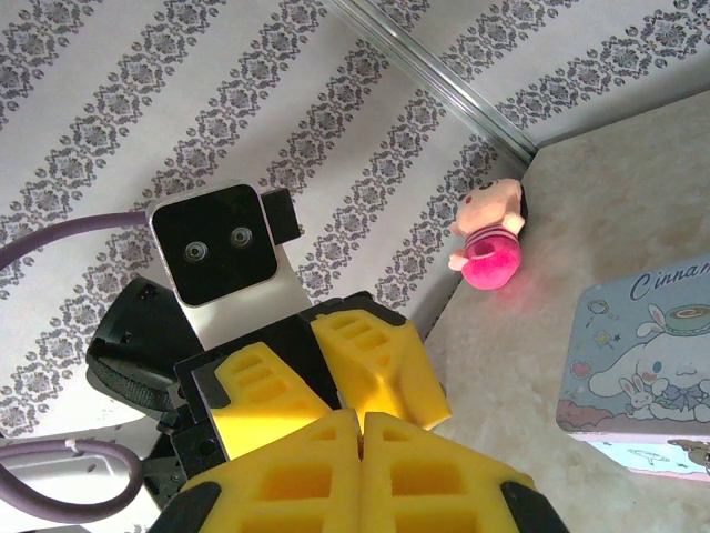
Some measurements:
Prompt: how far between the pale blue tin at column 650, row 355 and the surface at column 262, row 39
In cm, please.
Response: ~70.5 cm

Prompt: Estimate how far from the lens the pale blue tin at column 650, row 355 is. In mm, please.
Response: ~285 mm

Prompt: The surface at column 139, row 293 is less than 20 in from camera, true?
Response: Yes

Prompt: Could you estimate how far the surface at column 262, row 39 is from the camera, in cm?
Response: ~71.3 cm

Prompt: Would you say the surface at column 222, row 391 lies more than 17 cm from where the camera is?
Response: No

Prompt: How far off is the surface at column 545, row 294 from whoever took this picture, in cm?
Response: ~53.4 cm

